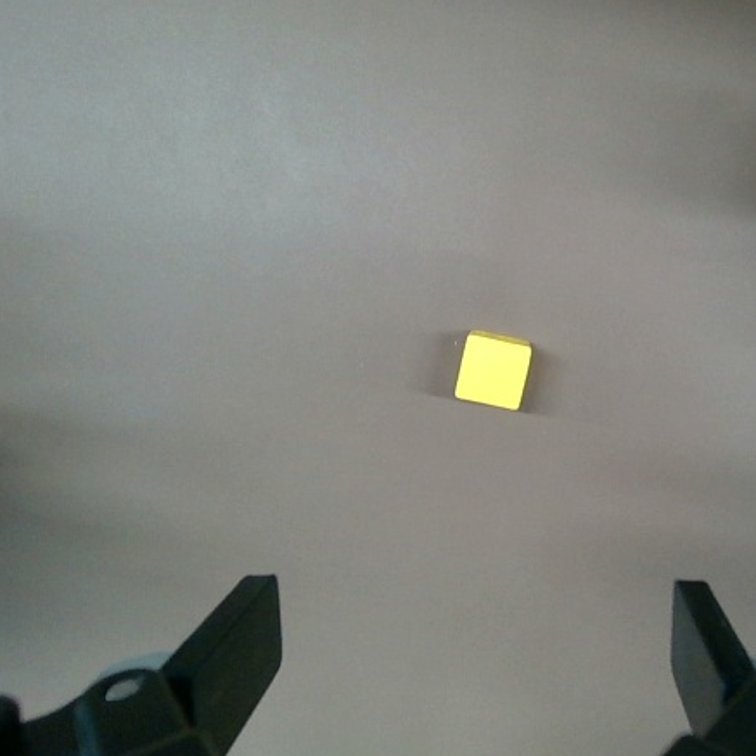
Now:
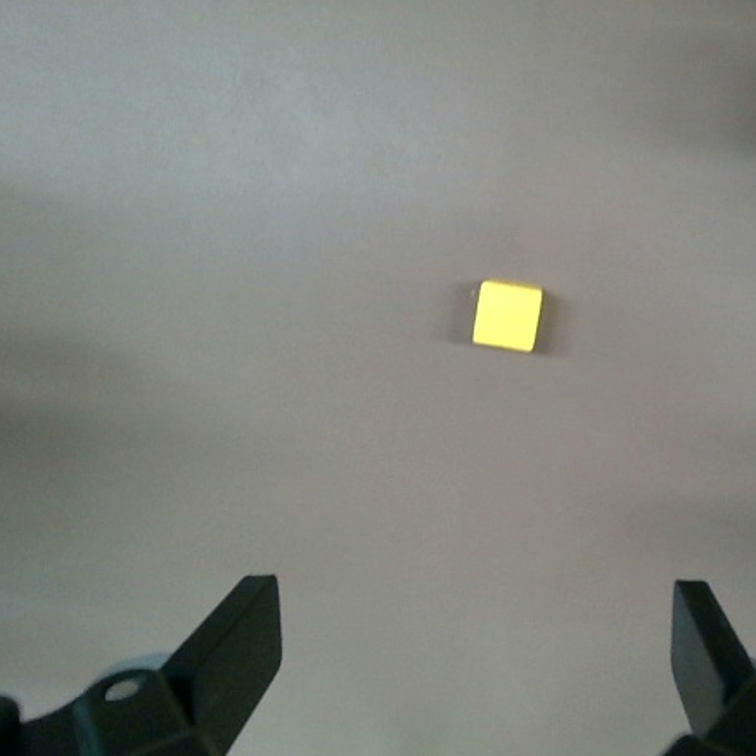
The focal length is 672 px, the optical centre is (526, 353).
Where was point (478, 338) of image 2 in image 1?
[461, 392]
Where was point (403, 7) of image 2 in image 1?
[400, 40]
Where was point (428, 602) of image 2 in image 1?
[387, 675]
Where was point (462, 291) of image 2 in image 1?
[446, 341]
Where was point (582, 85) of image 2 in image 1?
[583, 134]
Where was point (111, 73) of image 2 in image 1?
[75, 85]
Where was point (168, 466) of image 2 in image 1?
[107, 515]
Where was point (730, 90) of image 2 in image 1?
[735, 150]
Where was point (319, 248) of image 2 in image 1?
[292, 286]
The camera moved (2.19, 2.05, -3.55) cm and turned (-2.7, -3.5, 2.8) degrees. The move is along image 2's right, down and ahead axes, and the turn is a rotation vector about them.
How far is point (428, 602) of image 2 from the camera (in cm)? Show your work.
Match in image 1: (387, 675)
Lens distortion: small
Without the rotation = (387, 675) rotated by (2.7, 3.5, -2.8) degrees = (446, 639)
Parallax in y = 639 − 602 = 37 px
Pixels from centre = 639 − 353 = 286 px
Depth = (focal length × move down − pixels from centre × move ahead) / parallax = (672 × 2.05 − 286 × (-3.55)) / 37 = (1377.6 − (-1015.3)) / 37 = 2392.9 / 37 = 64.7 cm
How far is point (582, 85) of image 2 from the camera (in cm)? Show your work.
Match in image 1: (583, 134)
Lens distortion: small
Without the rotation = (583, 134) rotated by (2.7, 3.5, -2.8) degrees = (614, 93)
Parallax in x = 614 − 582 = 32 px
Pixels from centre = 614 − 526 = 88 px
Depth = (focal length × move right − pixels from centre × move ahead) / parallax = (672 × 2.19 − 88 × (-3.55)) / 32 = (1471.68 − (-312.4)) / 32 = 1784.08 / 32 = 55.8 cm
